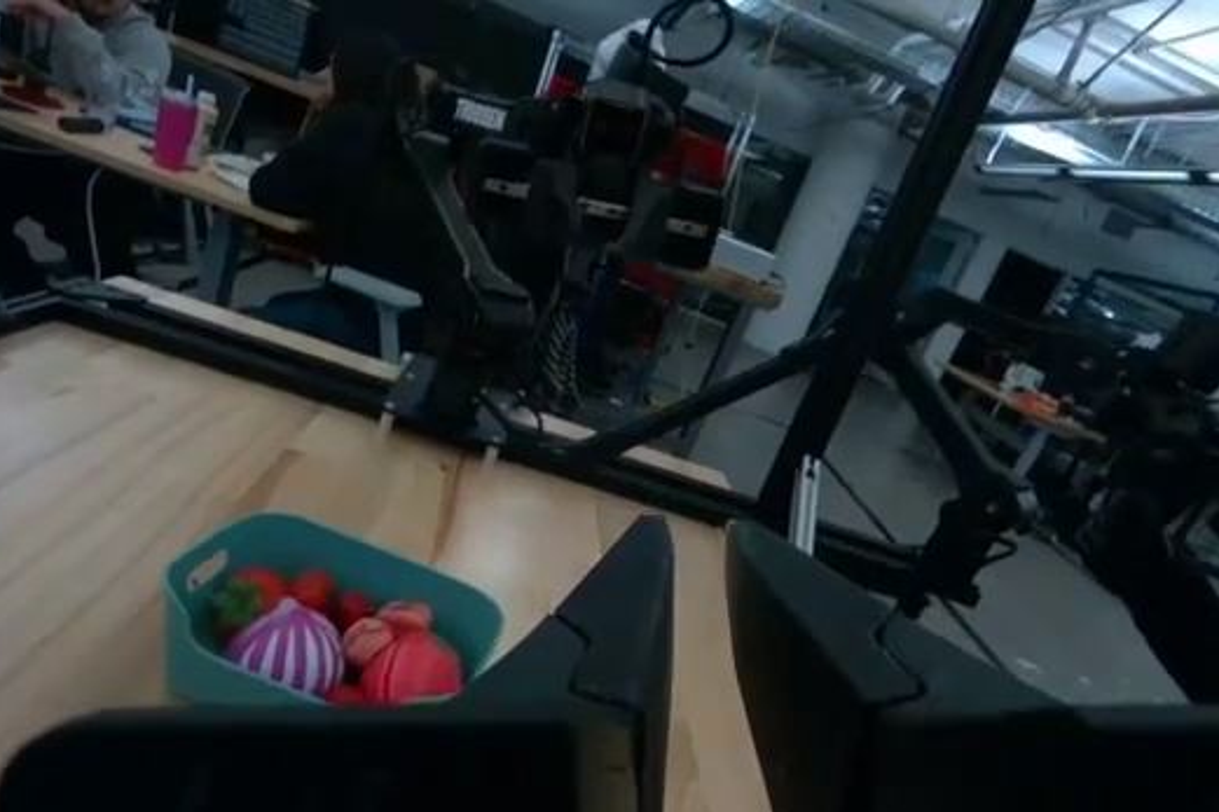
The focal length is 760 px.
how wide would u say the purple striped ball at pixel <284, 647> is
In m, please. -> Somewhere near 0.047 m.
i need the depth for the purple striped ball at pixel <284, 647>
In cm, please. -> It's 36.3 cm away.
